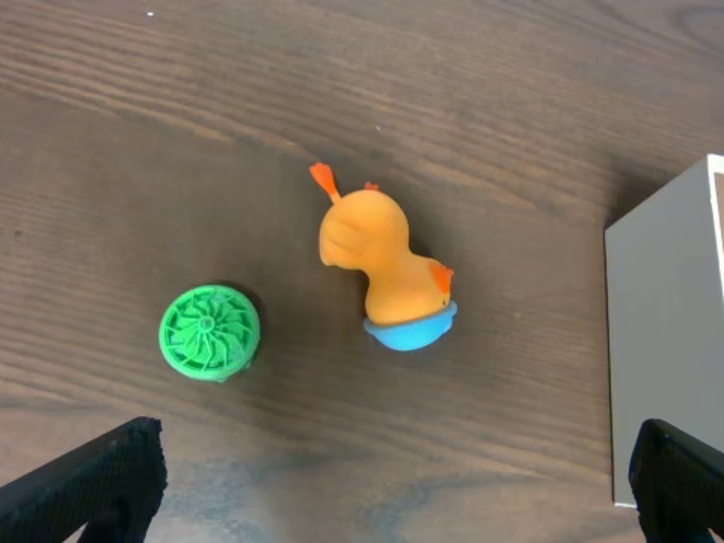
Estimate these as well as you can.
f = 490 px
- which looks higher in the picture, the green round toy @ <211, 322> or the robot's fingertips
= The green round toy @ <211, 322>.
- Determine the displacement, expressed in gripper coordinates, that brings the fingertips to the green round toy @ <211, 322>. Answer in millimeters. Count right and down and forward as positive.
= (-95, 66, 151)
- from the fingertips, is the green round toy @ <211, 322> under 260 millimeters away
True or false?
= True.
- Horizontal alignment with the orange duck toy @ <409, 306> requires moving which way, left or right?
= right
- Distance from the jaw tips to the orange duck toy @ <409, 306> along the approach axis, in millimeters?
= 160
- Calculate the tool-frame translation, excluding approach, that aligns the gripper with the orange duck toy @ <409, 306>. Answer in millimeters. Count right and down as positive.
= (11, 62)
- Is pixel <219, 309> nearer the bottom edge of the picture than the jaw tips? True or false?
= False.
